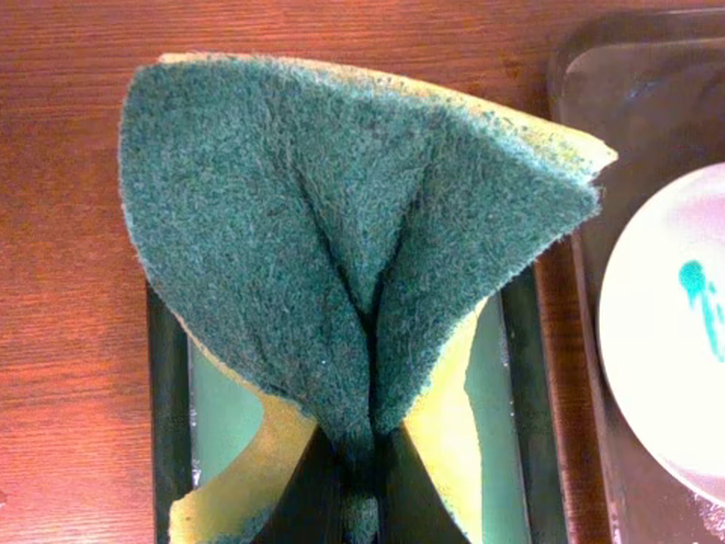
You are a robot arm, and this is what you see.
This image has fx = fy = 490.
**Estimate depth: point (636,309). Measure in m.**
approx. 0.276 metres

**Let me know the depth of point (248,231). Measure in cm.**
approx. 7.9 centimetres

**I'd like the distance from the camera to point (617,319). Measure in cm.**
approx. 27.5 centimetres

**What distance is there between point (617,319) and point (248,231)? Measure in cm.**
approx. 25.7 centimetres

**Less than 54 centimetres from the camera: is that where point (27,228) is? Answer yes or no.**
yes

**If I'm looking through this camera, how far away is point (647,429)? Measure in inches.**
approx. 10.4 inches

